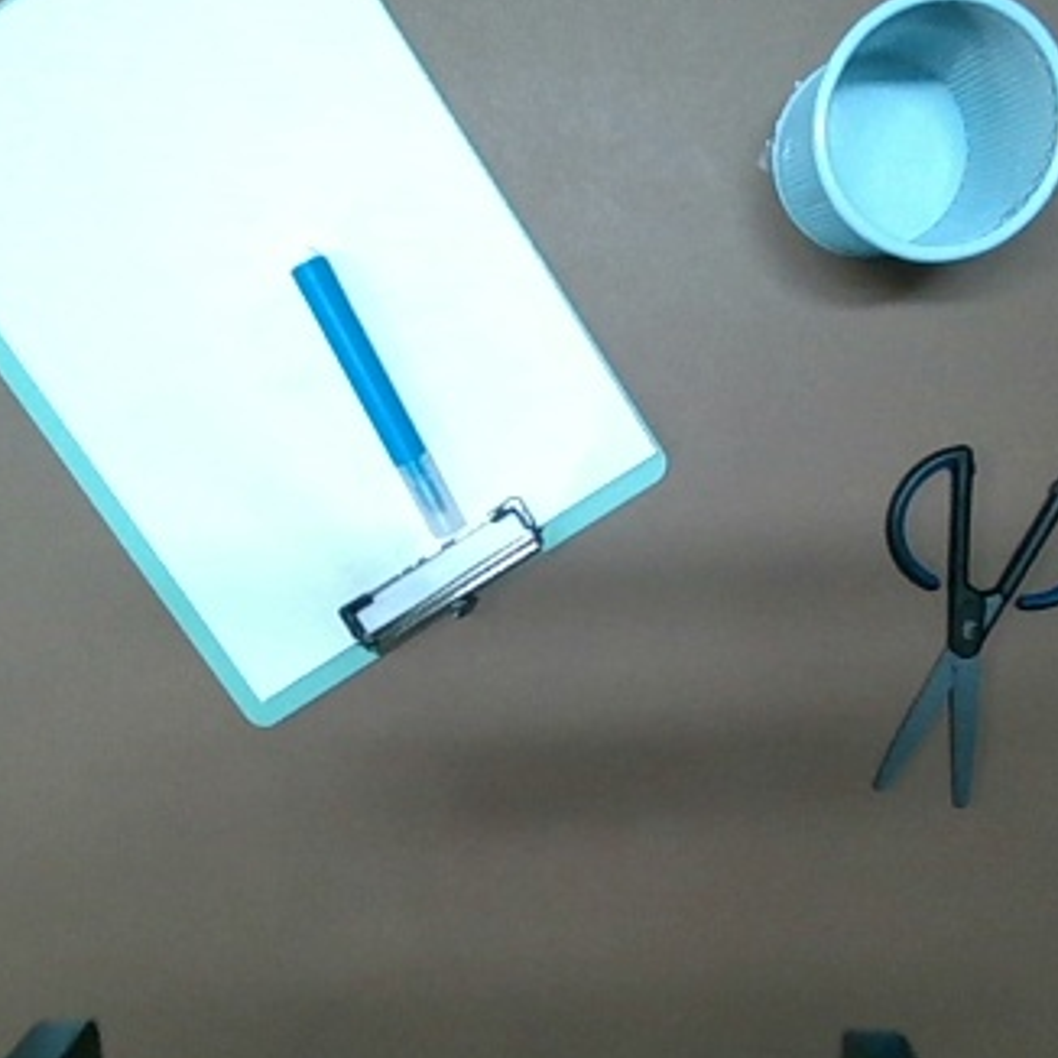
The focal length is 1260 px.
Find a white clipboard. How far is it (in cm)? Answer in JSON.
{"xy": [193, 111], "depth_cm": 51.4}
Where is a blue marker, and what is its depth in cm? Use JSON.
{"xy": [316, 277], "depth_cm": 51.3}
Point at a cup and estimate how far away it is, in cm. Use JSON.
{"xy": [923, 147], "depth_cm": 50.9}
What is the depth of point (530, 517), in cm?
54.4
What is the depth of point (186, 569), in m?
0.554
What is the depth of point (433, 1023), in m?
0.602
